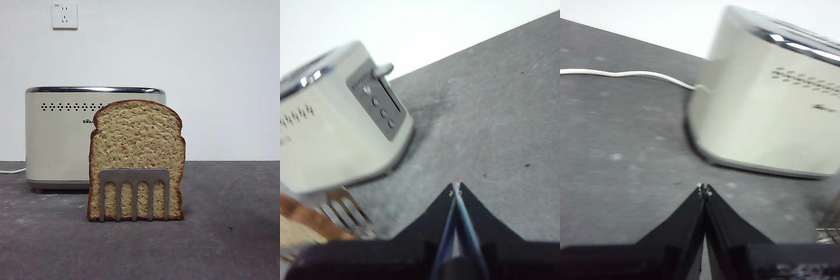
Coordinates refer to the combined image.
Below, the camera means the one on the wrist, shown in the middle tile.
For the tool to point directly at the bread at (x=287, y=224), does it move up or down in the camera picture?
=> That's a move down.
For the tool to point directly at the lever button at (x=386, y=68), does it move up or down in the camera picture?
=> That's a move up.
Sideways adjustment for the lever button at (x=386, y=68)?
=> Close to 105 millimetres left.
How far ahead of the fingertips is the lever button at (x=386, y=68), measured along the gripper's pointing direction?
=> About 300 millimetres.
how far till the fingertips are even with the bread at (x=287, y=224)
=> 105 millimetres forward.
Relative to the hand, does the bread at (x=287, y=224) fall on the left or right?
=> I'm going with left.
